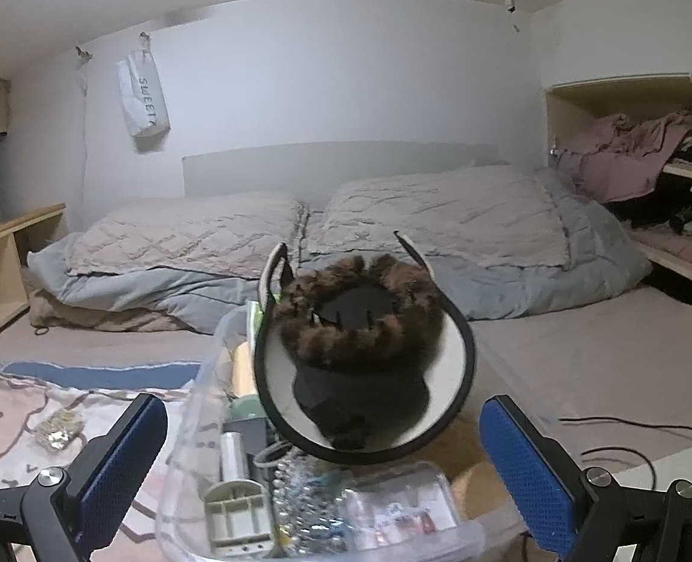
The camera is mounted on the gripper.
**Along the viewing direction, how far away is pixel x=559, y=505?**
About 6.0 cm

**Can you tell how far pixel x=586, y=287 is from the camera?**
About 74.4 cm

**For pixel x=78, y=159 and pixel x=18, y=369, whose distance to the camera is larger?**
Pixel x=78, y=159

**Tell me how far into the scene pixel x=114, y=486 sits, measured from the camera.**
About 6.5 cm

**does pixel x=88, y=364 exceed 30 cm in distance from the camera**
Yes

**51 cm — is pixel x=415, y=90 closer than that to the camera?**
No

